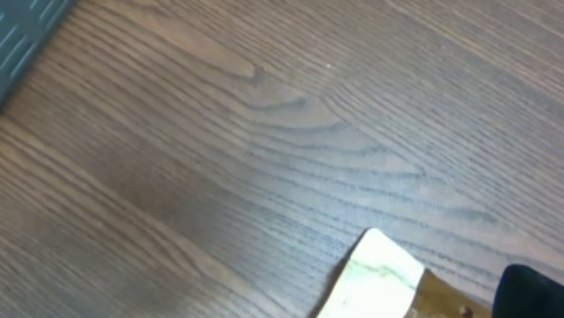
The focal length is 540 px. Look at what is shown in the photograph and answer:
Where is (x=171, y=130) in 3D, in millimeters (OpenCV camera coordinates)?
(-75, -19, 357)

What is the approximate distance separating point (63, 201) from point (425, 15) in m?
0.28

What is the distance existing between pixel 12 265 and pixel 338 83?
248mm

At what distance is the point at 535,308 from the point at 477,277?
30.5 centimetres

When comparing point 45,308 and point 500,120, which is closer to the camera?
point 45,308

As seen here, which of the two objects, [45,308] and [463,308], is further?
[463,308]

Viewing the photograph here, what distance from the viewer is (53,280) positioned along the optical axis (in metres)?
0.34

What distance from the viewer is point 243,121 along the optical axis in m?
0.36

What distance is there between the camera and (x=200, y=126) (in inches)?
14.16

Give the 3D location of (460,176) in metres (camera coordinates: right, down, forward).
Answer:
(0.116, 0.010, 0.380)

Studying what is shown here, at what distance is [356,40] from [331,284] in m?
0.16

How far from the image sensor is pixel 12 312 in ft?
1.10

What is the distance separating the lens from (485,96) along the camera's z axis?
38.6cm

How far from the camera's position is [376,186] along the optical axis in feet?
1.22

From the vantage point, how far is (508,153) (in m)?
0.39

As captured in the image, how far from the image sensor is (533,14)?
39.4cm

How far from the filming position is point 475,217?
1.244 ft

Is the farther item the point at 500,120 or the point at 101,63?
the point at 500,120

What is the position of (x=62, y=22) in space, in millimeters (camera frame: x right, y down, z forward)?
(-152, -94, 349)

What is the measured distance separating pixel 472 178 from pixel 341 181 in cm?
8.7

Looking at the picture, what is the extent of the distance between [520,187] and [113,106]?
0.28 metres
